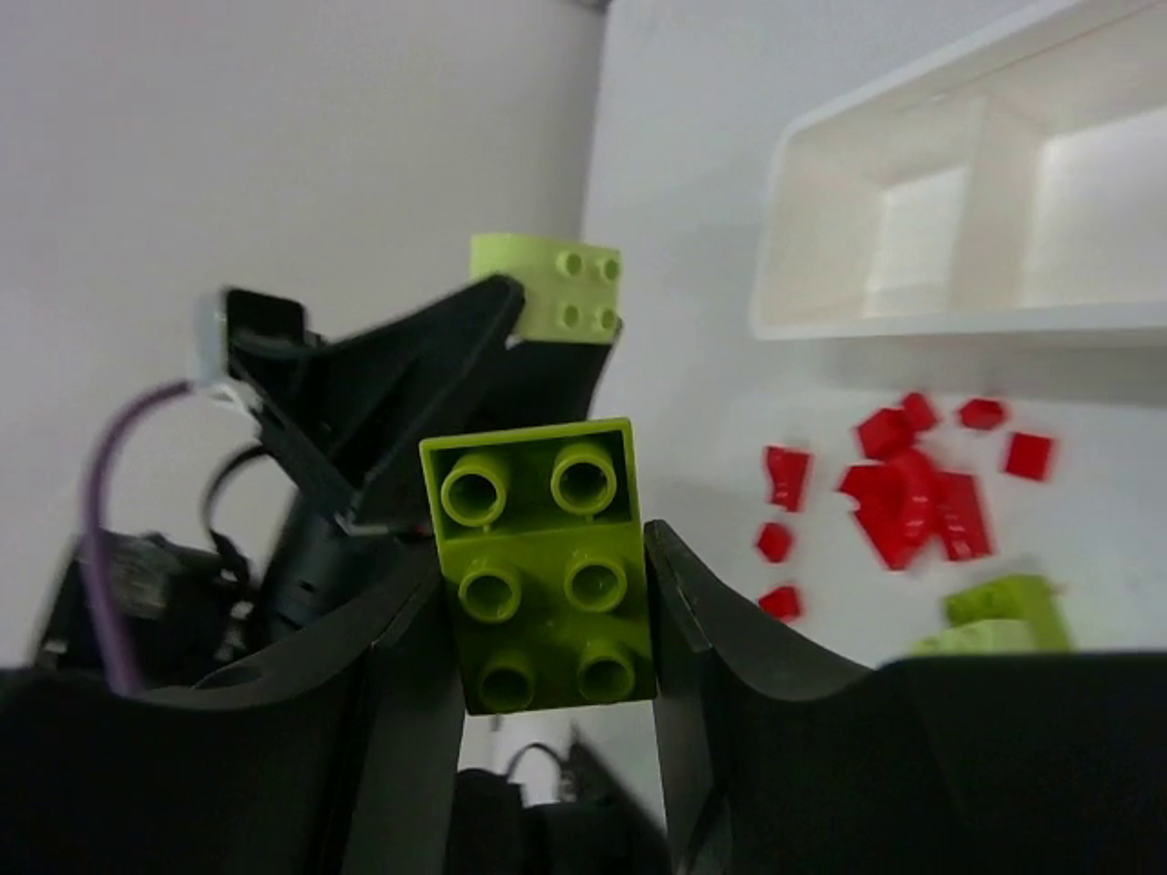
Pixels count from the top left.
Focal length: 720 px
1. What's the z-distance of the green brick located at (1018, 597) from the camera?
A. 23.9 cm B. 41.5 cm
A
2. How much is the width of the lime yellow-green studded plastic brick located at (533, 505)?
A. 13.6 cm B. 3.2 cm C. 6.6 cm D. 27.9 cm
B
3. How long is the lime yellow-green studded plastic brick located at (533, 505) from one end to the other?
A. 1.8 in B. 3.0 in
A
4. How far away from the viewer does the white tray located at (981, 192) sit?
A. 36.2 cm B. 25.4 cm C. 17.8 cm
B
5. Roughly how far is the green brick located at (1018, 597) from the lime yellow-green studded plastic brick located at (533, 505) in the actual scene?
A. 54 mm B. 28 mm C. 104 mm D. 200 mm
D
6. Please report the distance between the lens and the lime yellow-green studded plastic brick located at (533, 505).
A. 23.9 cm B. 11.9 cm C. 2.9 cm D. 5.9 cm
B
